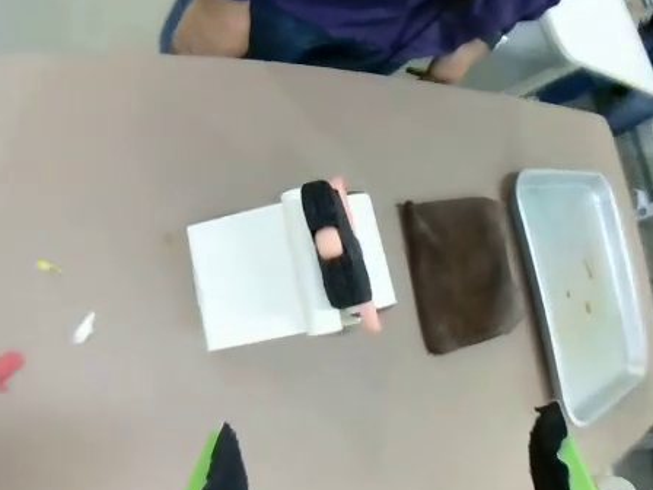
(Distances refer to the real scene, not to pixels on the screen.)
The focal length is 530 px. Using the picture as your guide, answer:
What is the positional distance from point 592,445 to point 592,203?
394 millimetres

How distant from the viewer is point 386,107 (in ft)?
1.922

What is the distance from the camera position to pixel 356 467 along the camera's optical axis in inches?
18.01

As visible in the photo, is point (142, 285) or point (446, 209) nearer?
point (142, 285)

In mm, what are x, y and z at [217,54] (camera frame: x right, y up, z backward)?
(-120, 210, -552)

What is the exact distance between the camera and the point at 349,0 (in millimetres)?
521

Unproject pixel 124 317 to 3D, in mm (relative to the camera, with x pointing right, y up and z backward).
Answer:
(-153, -54, -379)

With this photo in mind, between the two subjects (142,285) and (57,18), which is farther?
(57,18)

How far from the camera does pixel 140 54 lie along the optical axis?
0.432 metres

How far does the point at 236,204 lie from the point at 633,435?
75.0 cm

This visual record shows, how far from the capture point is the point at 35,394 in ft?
1.077

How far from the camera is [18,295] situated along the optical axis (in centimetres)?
33.7

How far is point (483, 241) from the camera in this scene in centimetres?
60.0

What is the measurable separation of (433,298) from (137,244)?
0.301 m

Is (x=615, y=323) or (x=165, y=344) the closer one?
(x=165, y=344)

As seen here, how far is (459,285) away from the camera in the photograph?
1.857 ft

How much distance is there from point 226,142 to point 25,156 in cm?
17.7

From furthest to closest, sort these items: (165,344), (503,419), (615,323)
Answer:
(615,323) → (503,419) → (165,344)

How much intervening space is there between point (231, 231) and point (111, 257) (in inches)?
3.78

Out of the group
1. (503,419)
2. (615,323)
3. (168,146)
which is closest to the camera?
(168,146)

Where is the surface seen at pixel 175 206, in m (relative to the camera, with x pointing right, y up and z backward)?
(-0.123, 0.032, -0.422)

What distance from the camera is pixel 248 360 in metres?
0.427

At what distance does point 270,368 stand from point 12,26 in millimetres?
1230
